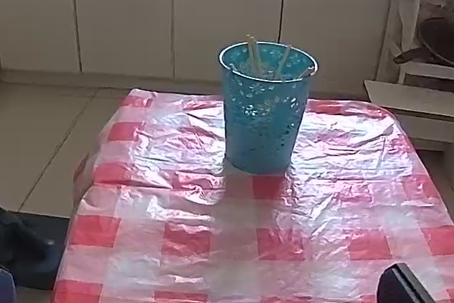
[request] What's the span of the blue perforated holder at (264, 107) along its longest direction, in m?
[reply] 0.196 m
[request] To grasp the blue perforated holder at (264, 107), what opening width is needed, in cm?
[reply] 11.5 cm
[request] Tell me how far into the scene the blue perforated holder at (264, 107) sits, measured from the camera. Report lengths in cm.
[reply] 58.5 cm
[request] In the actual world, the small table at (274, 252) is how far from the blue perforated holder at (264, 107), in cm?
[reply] 18.7 cm
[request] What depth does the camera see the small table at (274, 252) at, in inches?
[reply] 20.7 in
